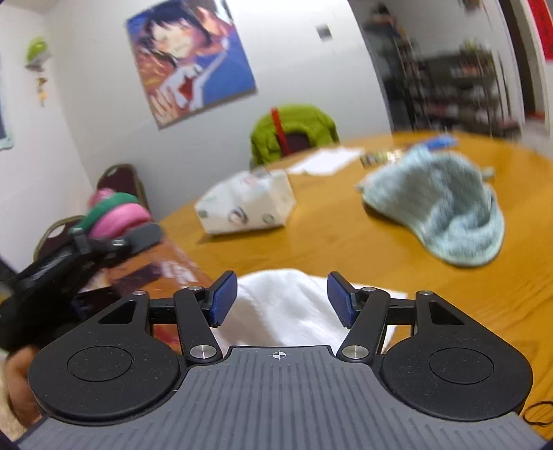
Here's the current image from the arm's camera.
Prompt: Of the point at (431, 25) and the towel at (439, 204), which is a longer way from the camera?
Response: The point at (431, 25)

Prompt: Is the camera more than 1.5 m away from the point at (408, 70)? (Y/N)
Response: Y

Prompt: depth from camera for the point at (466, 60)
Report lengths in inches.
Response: 69.6 in

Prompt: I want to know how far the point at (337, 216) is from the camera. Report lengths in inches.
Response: 15.2 in

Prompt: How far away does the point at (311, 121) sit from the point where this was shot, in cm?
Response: 142.6 cm

